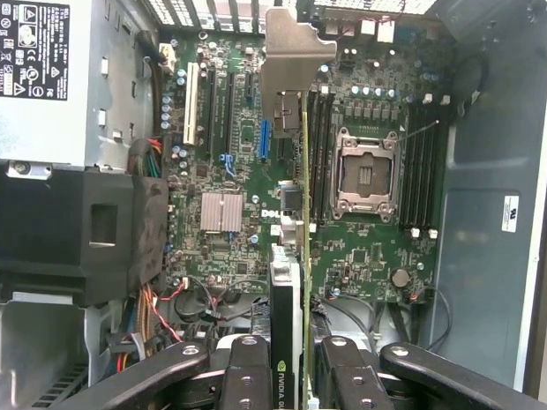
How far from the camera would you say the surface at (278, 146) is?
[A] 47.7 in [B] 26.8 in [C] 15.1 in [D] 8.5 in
C
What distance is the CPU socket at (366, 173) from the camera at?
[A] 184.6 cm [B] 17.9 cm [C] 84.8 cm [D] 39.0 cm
D
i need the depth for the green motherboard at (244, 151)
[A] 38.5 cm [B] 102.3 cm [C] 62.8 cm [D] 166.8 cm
A
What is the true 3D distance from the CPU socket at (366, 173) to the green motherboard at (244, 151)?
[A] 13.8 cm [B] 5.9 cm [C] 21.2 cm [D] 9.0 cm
A
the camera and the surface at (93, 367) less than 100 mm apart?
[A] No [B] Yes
A
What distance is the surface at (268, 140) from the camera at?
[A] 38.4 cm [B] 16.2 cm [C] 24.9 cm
A
